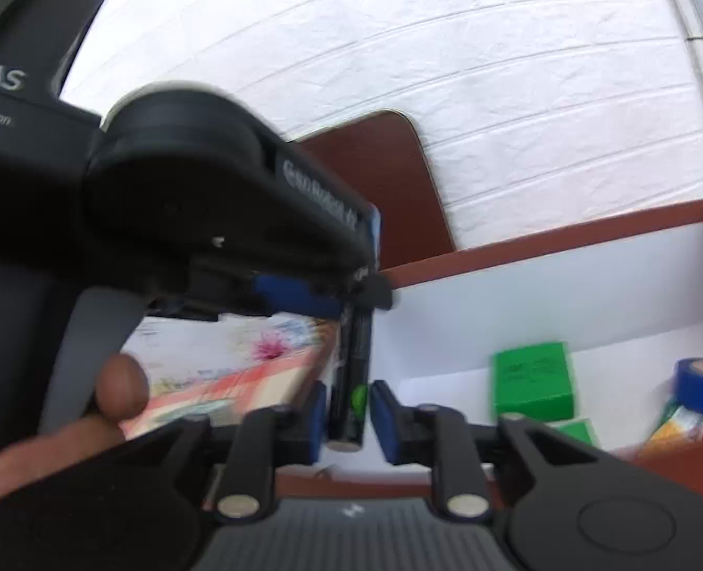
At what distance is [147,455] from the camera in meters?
0.070

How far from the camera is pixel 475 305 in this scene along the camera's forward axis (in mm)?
269

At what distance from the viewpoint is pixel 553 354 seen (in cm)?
24.2

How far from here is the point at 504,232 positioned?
43.9 cm

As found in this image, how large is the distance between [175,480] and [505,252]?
0.246 meters

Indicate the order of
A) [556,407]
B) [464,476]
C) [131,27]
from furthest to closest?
1. [131,27]
2. [556,407]
3. [464,476]

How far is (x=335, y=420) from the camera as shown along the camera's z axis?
4.86 inches

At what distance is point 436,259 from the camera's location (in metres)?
0.272

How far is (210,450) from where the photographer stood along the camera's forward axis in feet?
0.271

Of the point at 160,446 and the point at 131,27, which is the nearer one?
the point at 160,446

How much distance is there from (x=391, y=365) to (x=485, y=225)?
23.0cm

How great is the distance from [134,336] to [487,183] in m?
0.511

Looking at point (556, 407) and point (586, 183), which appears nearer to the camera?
point (556, 407)

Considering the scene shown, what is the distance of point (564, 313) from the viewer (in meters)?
0.254

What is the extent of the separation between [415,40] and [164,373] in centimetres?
54.9

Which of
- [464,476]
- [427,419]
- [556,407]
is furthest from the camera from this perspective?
[556,407]

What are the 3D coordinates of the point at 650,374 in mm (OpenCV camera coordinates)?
(205, 59, 202)

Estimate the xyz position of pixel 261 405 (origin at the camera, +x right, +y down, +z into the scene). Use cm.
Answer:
(-9.2, 12.2, 37.6)

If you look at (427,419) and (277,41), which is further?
(277,41)

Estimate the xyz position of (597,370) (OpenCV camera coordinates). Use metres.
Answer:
(0.175, 0.058, 0.231)

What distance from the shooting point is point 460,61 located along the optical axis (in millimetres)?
380

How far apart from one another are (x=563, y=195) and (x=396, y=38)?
272mm

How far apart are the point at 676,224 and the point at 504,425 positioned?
0.781 feet
